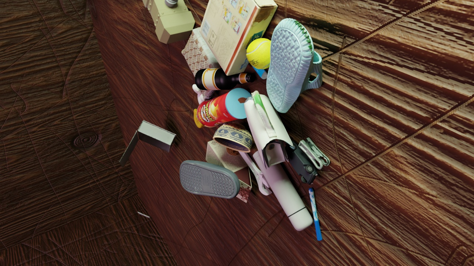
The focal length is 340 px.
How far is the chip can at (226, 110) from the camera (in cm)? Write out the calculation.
Opposite edges: (193, 111), (251, 95)
Actual size across the line of sight: about 17.1 cm
Apparent size = sqrt((251 - 193)^2 + (111 - 95)^2) = 60 px
Distance = focal length * actual size / apparent size = 340 * 17.1 / 60 = 96.9 cm
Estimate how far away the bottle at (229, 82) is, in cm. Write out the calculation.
Opposite edges: (194, 79), (256, 79)
Actual size across the line of sight: about 16.2 cm
Apparent size = 256 - 194 = 62 px
Distance = focal length * actual size / apparent size = 340 * 16.2 / 62 = 88.8 cm
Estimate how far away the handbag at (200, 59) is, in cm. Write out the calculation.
Opposite edges: (198, 27), (207, 99)
Actual size across the line of sight: about 21.9 cm
Apparent size = sqrt((207 - 198)^2 + (99 - 27)^2) = 73 px
Distance = focal length * actual size / apparent size = 340 * 21.9 / 73 = 102.0 cm
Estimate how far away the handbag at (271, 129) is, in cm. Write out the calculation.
Opposite edges: (251, 92), (282, 162)
Actual size across the line of sight: about 16.9 cm
Apparent size = sqrt((282 - 251)^2 + (162 - 92)^2) = 77 px
Distance = focal length * actual size / apparent size = 340 * 16.9 / 77 = 74.6 cm
